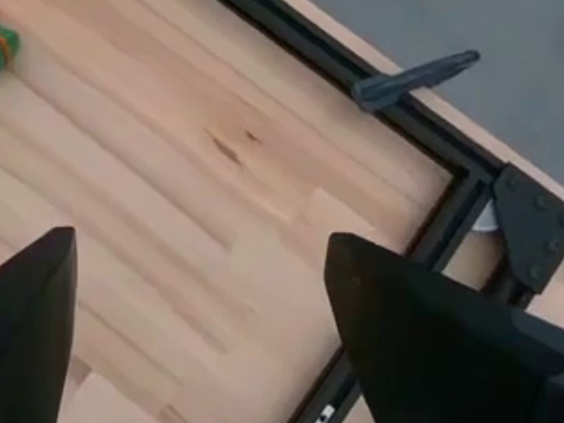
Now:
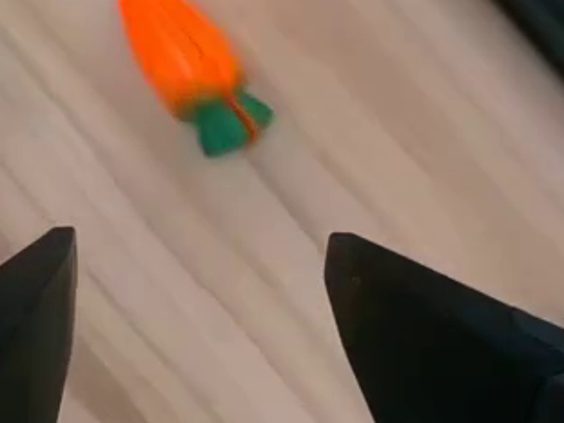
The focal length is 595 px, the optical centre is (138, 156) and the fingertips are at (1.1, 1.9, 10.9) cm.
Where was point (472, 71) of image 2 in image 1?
out of view
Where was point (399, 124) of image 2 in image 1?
[113, 36]
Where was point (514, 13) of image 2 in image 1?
out of view
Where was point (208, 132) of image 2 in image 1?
out of view
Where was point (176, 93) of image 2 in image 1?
out of view
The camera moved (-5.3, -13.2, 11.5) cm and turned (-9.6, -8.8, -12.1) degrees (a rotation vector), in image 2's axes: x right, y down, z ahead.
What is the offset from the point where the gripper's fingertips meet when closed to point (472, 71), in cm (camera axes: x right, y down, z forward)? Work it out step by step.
Same point in image 1: out of view, so can't triangulate
Estimated depth ≈ 27.2 cm
Right of the camera = (x − centre x) × depth ÷ focal length = (472 − 138) × 27.2 ÷ 595 = 15.3 cm
Down from the camera = (y − centre y) × depth ÷ focal length = (71 − 156) × 27.2 ÷ 595 = -3.9 cm
Offset = (right, down, depth) − fingertips = (15.3, -3.9, 27.2) − (1.1, 1.9, 10.9) = (14.2, -5.8, 16.3) cm
If I closed now, would that point be between the fingertips? no
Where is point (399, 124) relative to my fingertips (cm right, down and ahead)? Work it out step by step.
Same point in image 1: (113, 36)
Lens distortion: small
Without the rotation = (113, 36) rotated by (9.6, 8.8, 12.1) degrees = (244, -66)
Disparity in y = -66 − 124 = -190 px
Pixels from centre = -66 − 156 = -222 px
Depth = (focal length × move down − pixels from centre × move ahead) ÷ disparity = (595 × (-13.2) − (-222) × 11.5) ÷ (-190) = (-7854 − (-2553)) ÷ (-190) = -5301 ÷ (-190) = 27.9 cm
Right of the camera = (x − centre x) × depth ÷ focal length = (399 − 138) × 27.9 ÷ 595 = 12.2 cm
Down from the camera = (y − centre y) × depth ÷ focal length = (124 − 156) × 27.9 ÷ 595 = -1.5 cm
Offset = (right, down, depth) − fingertips = (12.2, -1.5, 27.9) − (1.1, 1.9, 10.9) = (11.1, -3.4, 17.0) cm
If I closed now, would that point be between the fingertips? no
